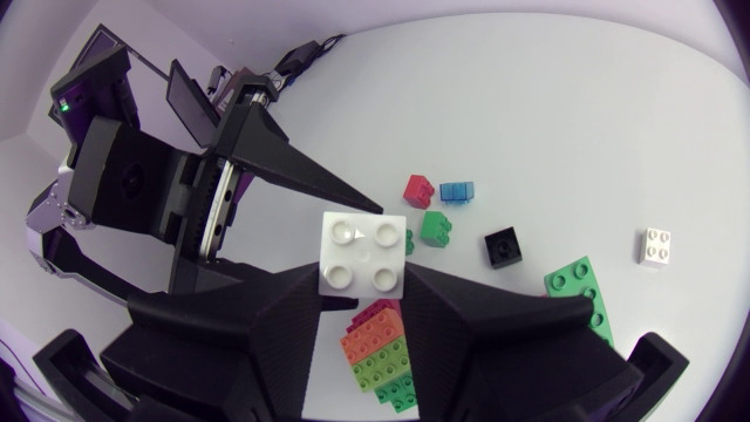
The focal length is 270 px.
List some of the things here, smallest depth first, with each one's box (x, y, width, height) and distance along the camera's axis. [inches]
1. lime green toy brick: [544, 257, 70, 90], 4.4 in
2. lime green toy brick: [375, 372, 42, 41], 7.7 in
3. green toy brick: [375, 372, 40, 31], 7.7 in
4. green toy brick: [391, 395, 26, 18], 7.8 in
5. lime green toy brick: [352, 336, 58, 56], 7.9 in
6. orange toy brick: [340, 308, 64, 57], 8.7 in
7. black toy brick: [485, 226, 38, 44], 9.1 in
8. red toy brick: [347, 299, 54, 34], 10.3 in
9. green toy brick: [420, 211, 32, 36], 10.7 in
10. blue translucent toy brick: [439, 182, 36, 22], 11.2 in
11. red toy brick: [403, 175, 32, 34], 12.1 in
12. black computer monitor: [166, 60, 54, 88], 30.9 in

